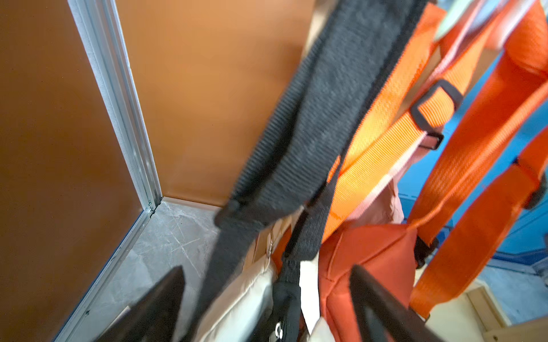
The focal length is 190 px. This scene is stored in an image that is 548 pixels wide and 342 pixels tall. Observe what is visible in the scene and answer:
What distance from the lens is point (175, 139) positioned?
43.4cm

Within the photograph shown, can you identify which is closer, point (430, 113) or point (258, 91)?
point (430, 113)

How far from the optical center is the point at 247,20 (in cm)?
29.0

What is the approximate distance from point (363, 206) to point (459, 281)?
0.145 metres

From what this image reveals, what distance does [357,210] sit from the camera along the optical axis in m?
0.228

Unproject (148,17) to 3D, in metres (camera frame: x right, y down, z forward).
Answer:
(-0.187, -0.221, 0.300)

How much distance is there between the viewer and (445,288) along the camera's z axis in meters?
0.249

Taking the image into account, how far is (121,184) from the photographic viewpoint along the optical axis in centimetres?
42.9

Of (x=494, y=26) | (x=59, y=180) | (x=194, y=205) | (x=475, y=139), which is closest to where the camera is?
(x=494, y=26)

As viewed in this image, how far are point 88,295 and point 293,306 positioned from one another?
423 millimetres

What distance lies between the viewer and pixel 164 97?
0.377 metres

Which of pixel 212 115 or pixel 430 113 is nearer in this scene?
pixel 430 113

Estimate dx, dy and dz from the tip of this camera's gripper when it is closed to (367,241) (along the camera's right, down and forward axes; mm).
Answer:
(106, 23, 109)

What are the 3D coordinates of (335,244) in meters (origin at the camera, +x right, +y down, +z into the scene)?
(0.079, 0.085, 0.228)

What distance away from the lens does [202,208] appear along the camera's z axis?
526 millimetres

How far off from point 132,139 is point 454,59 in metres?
0.503

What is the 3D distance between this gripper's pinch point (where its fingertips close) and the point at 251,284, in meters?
0.149

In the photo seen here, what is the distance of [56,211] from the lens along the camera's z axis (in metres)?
0.299

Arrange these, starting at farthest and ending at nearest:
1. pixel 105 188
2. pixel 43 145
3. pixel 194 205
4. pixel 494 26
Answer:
pixel 194 205 → pixel 105 188 → pixel 43 145 → pixel 494 26

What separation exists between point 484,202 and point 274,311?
0.753ft

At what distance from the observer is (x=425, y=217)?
0.612ft

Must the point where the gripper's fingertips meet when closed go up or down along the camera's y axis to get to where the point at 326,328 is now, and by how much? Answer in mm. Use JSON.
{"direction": "down", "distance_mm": 117}

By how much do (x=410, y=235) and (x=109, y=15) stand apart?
0.486 meters

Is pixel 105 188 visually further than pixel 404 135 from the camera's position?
Yes

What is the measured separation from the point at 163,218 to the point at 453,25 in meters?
0.570

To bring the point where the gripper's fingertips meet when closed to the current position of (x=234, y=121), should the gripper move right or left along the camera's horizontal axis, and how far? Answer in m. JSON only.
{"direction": "left", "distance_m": 0.070}

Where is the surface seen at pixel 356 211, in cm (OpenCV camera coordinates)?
(10.5, 4.9, 22.8)
